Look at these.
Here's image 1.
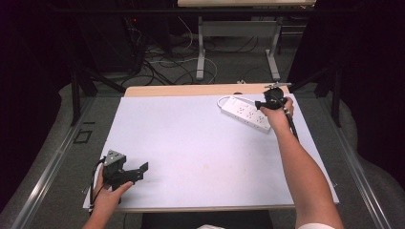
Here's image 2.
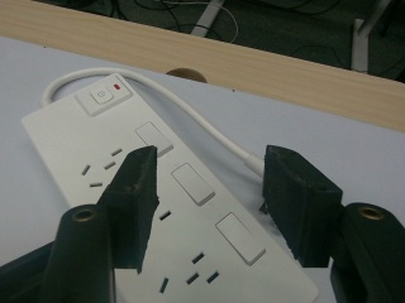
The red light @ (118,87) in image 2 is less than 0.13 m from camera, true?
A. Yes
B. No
B.
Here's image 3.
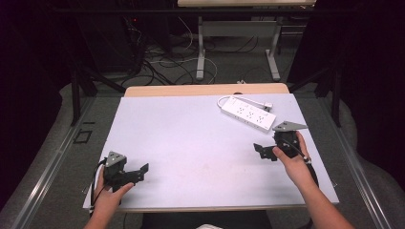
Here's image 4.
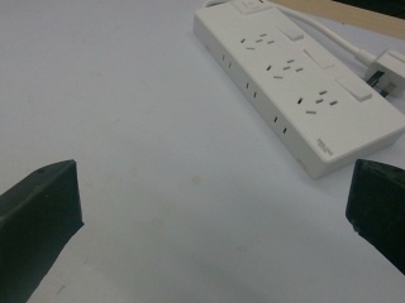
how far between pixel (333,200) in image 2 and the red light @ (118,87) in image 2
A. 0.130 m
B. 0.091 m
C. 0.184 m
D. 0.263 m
C.
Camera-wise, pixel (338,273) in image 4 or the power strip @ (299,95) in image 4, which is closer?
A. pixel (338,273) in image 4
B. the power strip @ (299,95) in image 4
A.
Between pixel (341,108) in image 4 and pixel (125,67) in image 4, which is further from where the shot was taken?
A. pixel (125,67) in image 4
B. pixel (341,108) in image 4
A.
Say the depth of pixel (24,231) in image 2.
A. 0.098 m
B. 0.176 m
B.
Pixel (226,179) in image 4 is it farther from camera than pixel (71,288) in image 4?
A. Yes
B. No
A.
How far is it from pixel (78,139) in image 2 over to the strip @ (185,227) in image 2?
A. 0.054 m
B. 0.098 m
B.
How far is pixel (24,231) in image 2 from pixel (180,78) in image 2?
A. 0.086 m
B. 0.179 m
B.
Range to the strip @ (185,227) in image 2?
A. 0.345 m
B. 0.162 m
B.
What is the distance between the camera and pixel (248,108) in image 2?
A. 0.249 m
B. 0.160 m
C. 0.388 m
A.
